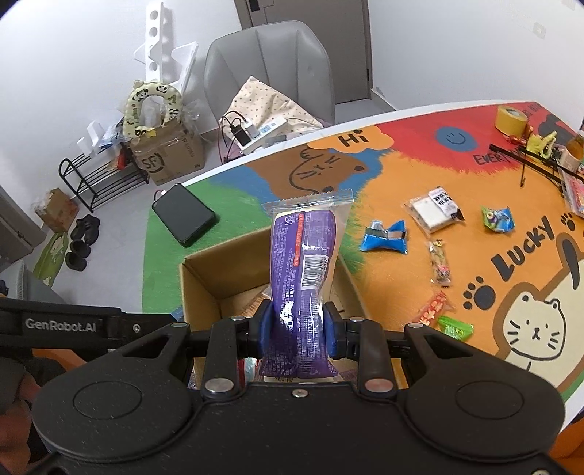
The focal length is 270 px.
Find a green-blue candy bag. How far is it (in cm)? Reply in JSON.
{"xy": [496, 219], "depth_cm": 31.2}
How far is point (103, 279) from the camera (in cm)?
133.2
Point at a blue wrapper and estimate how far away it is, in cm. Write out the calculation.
Position in the image: (383, 237)
Edge pixels: (363, 237), (406, 237)
Apparent size = 406 - 363 = 43 px
Physical size ≈ 5.7 cm
Distance from the camera = focal length * physical size / apparent size = 270 * 5.7 / 43 = 35.8 cm
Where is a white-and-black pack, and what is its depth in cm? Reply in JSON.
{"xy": [432, 209], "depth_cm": 34.3}
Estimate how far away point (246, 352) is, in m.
0.092
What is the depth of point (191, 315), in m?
0.231
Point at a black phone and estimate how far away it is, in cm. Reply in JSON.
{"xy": [184, 215], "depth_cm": 43.1}
